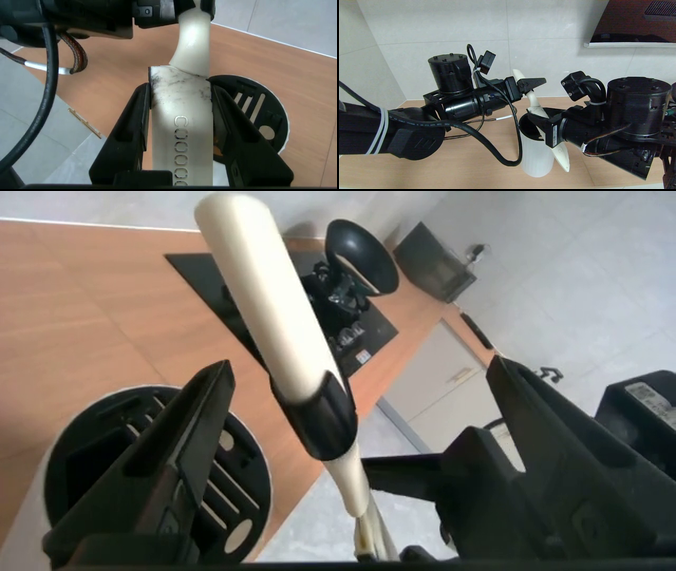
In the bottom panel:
is the point at (x=394, y=215) further away than 200 cm from cam -> no
Is distance camera to the point at (x=122, y=311) smaller than 80 cm? -> yes
Camera-wise, the point at (x=46, y=483) or the point at (x=428, y=421), which is closer? -> The point at (x=46, y=483), by the look of it.
Relative to the camera, is the point at (x=650, y=295) nearer than the point at (x=86, y=262)? -> no
Where along the depth axis is the point at (x=285, y=488), counting from the camera? I need it in cm. No need to be exact. -> About 48 cm from the camera.
